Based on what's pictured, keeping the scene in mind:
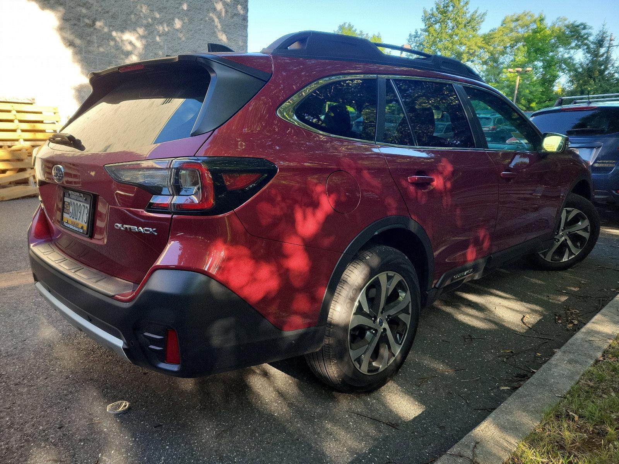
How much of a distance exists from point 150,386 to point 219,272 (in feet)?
3.84

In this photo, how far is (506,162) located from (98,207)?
2.77 meters

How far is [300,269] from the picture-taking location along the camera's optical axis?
6.80ft

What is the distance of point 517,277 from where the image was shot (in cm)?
474

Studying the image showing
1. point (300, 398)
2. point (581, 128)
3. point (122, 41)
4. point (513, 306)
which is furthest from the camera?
point (122, 41)

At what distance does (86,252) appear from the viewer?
223 centimetres

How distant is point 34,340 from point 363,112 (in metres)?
2.58

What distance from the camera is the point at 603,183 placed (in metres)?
6.56

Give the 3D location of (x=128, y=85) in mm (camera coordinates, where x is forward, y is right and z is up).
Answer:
(2510, -983, 796)

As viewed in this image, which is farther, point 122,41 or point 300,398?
point 122,41

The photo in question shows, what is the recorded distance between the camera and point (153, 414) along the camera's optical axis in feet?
7.67

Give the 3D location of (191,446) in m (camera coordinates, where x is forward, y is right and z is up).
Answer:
(2.12, -0.54, -0.99)

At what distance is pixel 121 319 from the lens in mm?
1905

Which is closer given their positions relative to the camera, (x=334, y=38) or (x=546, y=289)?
(x=334, y=38)

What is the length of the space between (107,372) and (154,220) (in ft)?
4.37

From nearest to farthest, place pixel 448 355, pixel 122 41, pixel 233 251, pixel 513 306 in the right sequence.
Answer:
pixel 233 251 → pixel 448 355 → pixel 513 306 → pixel 122 41

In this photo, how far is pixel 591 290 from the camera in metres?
4.33

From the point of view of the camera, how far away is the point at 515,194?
3.54m

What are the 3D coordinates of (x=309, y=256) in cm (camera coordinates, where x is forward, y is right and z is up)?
(210, 0, -11)

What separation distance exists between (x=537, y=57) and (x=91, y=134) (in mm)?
60161

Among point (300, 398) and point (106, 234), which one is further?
point (300, 398)

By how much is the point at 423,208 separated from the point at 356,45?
1.04 m

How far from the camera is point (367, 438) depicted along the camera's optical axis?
2.22 metres
